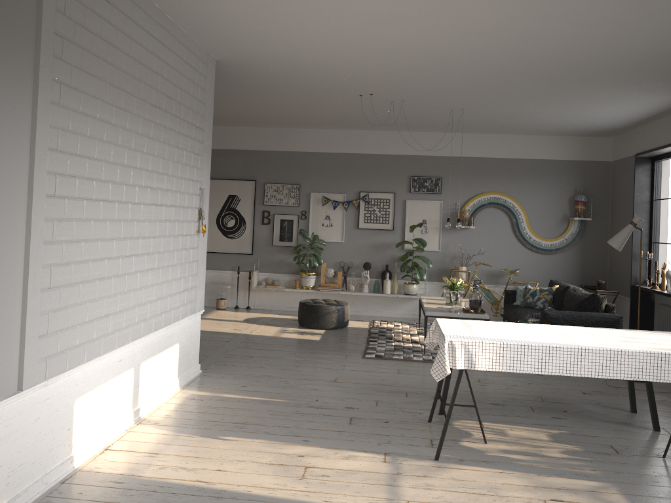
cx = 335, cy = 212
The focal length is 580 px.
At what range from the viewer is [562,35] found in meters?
4.47

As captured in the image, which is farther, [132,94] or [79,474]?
[132,94]

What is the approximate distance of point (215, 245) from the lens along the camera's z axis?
9646 mm

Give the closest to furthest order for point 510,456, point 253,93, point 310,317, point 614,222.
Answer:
point 510,456
point 253,93
point 310,317
point 614,222

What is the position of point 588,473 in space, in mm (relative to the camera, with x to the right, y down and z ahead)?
(1569, 1623, 3591)

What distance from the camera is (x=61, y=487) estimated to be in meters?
3.11

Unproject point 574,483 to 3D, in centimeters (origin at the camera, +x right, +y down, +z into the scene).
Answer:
(142, 161, 344)

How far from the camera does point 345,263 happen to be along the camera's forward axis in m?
9.45

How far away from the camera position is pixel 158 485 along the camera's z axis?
10.4 ft

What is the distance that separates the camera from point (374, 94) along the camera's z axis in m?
6.79

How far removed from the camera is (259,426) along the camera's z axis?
4.16m

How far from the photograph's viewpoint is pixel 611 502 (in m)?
3.21

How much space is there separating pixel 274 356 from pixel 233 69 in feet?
10.1

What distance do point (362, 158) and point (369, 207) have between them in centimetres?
80

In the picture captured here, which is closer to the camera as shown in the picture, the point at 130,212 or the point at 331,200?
the point at 130,212

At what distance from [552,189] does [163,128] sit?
670 cm

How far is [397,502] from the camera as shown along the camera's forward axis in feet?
10.2

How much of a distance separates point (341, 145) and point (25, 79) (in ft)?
22.6

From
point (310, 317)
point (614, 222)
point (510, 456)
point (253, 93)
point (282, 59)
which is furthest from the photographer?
point (614, 222)

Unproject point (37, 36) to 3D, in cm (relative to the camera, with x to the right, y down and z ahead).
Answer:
(-147, -87, 286)

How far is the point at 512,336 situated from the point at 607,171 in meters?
6.24

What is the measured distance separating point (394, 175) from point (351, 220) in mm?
1015

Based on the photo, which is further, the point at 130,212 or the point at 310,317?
the point at 310,317
